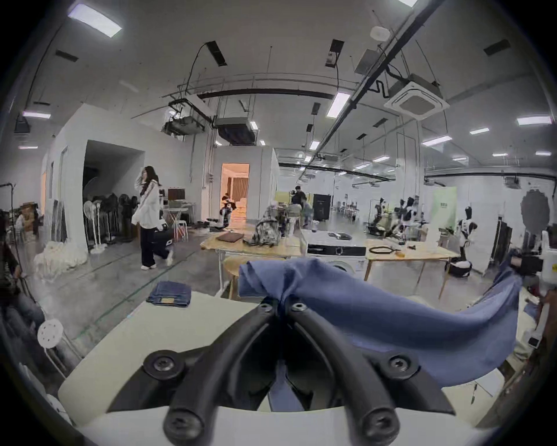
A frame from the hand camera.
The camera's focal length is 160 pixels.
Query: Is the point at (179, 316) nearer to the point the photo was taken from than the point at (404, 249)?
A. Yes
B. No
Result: A
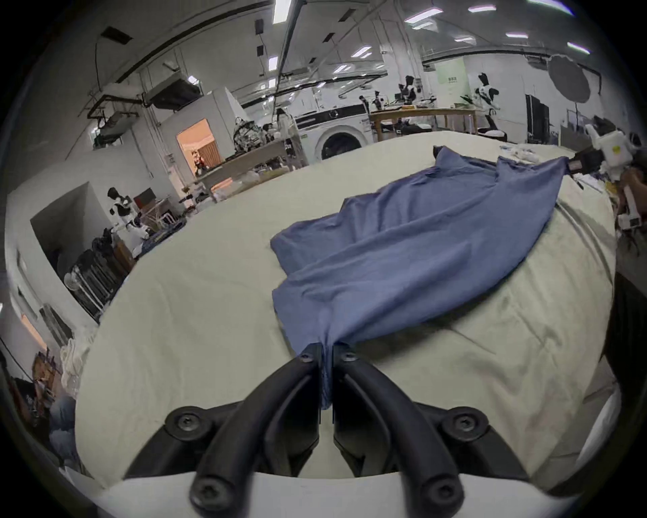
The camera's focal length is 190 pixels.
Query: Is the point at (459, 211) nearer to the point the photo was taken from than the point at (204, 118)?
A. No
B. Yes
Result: B
